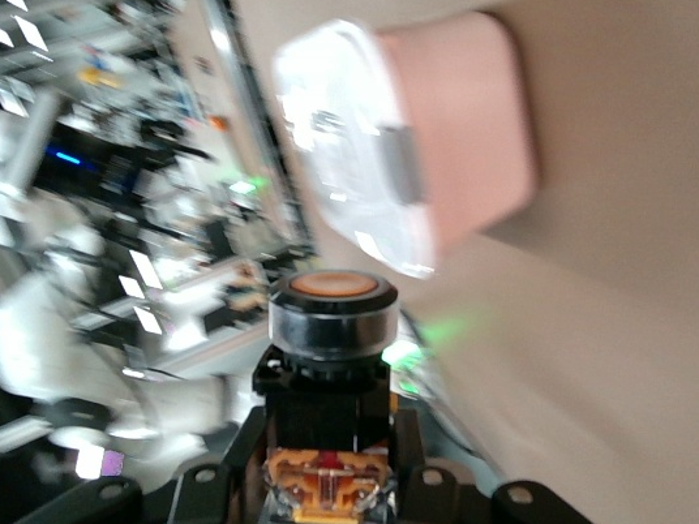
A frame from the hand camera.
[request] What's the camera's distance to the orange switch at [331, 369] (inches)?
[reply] Depth: 5.4 inches.
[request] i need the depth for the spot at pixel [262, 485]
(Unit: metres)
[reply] Looks like 0.141 metres.
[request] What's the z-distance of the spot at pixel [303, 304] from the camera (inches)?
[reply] Somewhere near 5.3 inches.
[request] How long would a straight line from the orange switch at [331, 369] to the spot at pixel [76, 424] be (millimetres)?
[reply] Around 876 millimetres.
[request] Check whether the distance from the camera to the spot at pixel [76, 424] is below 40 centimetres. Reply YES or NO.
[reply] NO
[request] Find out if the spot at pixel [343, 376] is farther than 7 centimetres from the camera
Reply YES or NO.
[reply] YES
